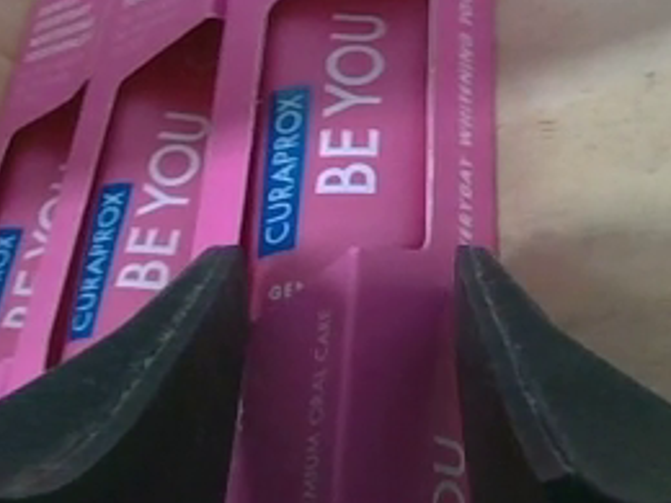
Depth estimate for the spot at pixel (429,187), please.
A. 15.8 cm B. 25.6 cm C. 41.6 cm D. 9.7 cm
=> A. 15.8 cm
How far into the scene is the spot at pixel (233,385), counting from the camera?
A. 3.8 cm B. 25.6 cm C. 13.5 cm D. 7.1 cm
=> C. 13.5 cm
Which is closest to the camera between the spot at pixel (176,248) and the spot at pixel (313,207)?
A. the spot at pixel (176,248) B. the spot at pixel (313,207)
=> B. the spot at pixel (313,207)
Where along the depth axis is the spot at pixel (473,189), counting from the camera?
A. 158.4 cm B. 16.5 cm C. 35.1 cm D. 74.5 cm
=> B. 16.5 cm
The spot at pixel (189,277) or the spot at pixel (243,150): which one is farther away from the camera?
A. the spot at pixel (189,277) B. the spot at pixel (243,150)
=> B. the spot at pixel (243,150)
Determine the distance from the spot at pixel (176,248) to the spot at pixel (189,277).
A. 5.8 cm B. 3.5 cm
=> A. 5.8 cm
